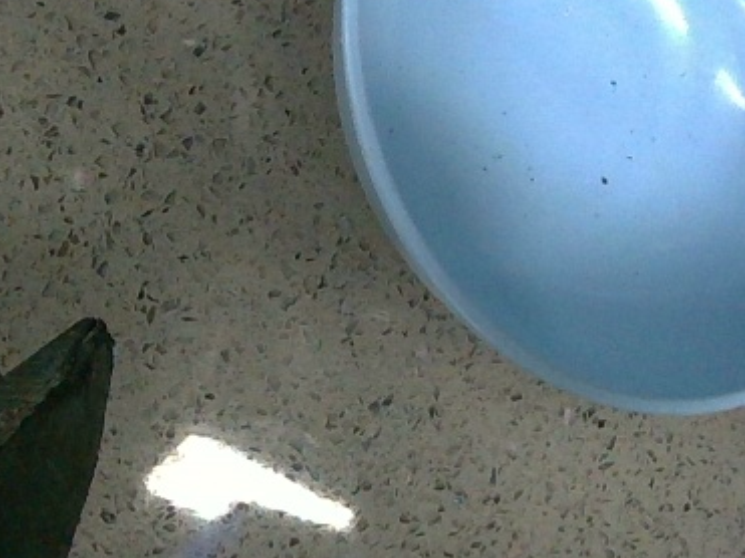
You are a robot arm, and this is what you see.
Along its own axes, the gripper should go toward the blue bowl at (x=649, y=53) by 62 mm to the right and 0 mm up.
Projected onto the approach axis, the distance from the fingertips to the blue bowl comes to 113 mm.
